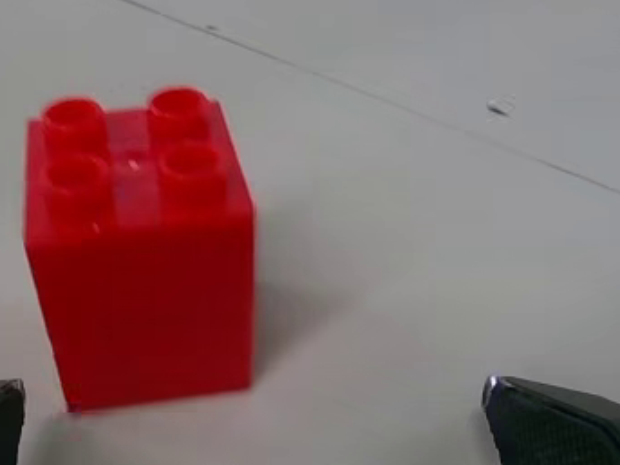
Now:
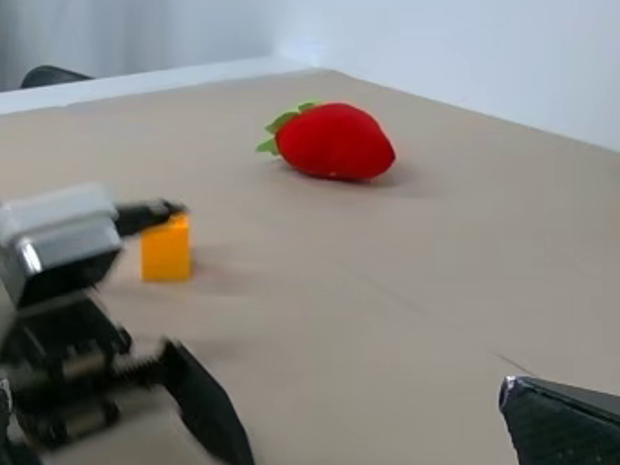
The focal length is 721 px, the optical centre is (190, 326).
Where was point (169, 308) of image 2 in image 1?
out of view
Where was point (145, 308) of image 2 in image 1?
out of view
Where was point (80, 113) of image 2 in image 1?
out of view
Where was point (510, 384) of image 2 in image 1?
on the gripper
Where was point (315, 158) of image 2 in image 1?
out of view
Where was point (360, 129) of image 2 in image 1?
out of view
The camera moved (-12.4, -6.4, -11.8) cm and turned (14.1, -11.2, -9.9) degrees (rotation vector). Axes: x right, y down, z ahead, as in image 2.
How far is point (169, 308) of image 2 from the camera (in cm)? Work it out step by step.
In image 1: out of view, so can't triangulate
Depth ≈ 41.7 cm
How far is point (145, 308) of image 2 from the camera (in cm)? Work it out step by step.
In image 1: out of view, so can't triangulate
Depth ≈ 41.7 cm
